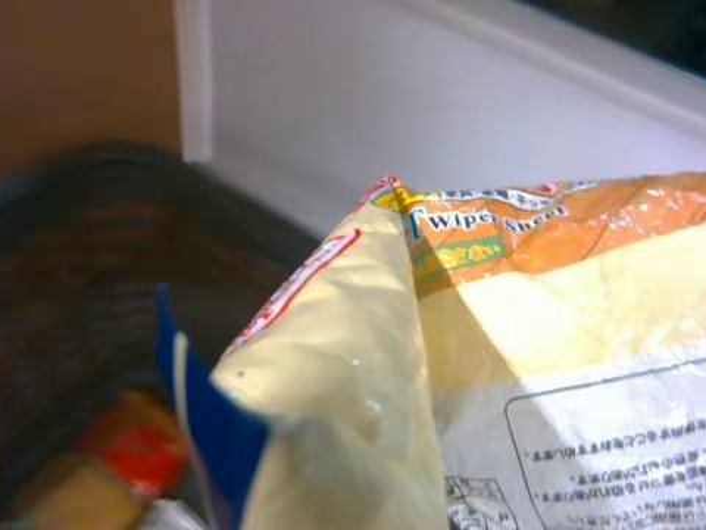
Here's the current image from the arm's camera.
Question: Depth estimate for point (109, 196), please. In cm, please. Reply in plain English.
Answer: Around 37.5 centimeters.

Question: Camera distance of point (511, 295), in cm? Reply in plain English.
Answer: 12.9 centimeters.

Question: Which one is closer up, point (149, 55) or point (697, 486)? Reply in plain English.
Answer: I'd say point (697, 486).

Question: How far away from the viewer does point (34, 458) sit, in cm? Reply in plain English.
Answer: Its depth is about 39.6 centimeters.

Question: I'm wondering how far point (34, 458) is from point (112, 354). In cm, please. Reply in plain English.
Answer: Roughly 10.3 centimeters.

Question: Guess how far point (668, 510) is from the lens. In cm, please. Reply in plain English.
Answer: The camera is 13.5 centimeters from point (668, 510).

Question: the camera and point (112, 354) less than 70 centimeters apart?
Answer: Yes.

